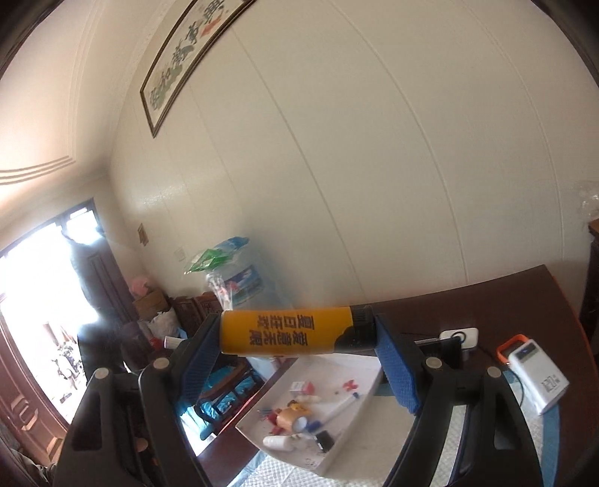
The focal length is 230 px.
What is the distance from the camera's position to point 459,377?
59mm

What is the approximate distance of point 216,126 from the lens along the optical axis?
886mm

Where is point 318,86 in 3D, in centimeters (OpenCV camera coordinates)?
(6.5, -53.0, 59.5)

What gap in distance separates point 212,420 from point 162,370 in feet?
3.97

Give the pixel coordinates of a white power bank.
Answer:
[535,378]

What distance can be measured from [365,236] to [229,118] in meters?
0.73

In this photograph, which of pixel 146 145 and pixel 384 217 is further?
pixel 146 145

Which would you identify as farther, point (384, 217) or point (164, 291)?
point (164, 291)

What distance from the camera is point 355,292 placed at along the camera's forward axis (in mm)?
853

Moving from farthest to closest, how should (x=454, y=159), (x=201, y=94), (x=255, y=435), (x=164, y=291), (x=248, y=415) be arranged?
(x=164, y=291), (x=201, y=94), (x=454, y=159), (x=248, y=415), (x=255, y=435)

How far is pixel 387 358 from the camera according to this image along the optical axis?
0.292ft

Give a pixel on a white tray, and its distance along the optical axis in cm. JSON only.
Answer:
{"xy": [342, 423], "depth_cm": 37.0}

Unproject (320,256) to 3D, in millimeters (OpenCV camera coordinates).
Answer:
(87, 13, 875)

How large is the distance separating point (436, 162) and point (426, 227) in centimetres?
19.9

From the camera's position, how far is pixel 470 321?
436 millimetres

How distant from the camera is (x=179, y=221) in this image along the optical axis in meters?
1.39

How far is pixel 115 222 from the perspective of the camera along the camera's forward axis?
87.87 inches

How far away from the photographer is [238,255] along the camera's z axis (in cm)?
87.8

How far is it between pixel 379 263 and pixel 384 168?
316 mm

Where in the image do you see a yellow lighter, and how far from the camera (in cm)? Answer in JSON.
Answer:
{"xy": [285, 335], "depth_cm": 10.3}
